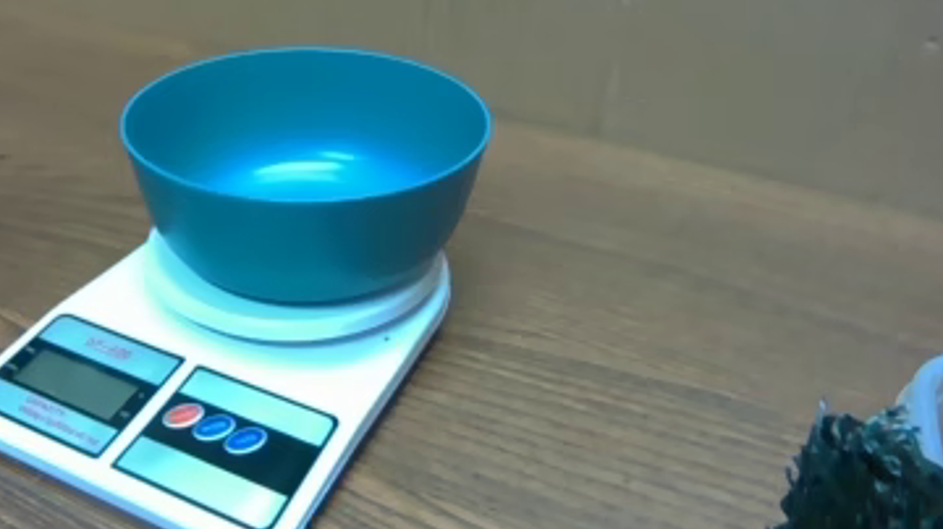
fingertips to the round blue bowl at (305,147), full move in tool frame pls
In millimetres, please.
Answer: Go 48 mm left, 124 mm down and 353 mm forward.
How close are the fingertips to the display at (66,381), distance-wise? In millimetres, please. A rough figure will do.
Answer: That's about 288 mm.
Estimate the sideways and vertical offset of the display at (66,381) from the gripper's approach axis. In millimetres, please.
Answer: The alignment correction needed for the display at (66,381) in the end effector's frame is 132 mm left and 159 mm down.
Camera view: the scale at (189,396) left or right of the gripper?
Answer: The answer is left.
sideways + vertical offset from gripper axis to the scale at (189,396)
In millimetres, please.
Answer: The sideways and vertical offset from the gripper's axis to the scale at (189,396) is 80 mm left and 160 mm down.
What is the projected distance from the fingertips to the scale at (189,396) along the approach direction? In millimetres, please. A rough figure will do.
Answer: Approximately 193 mm.
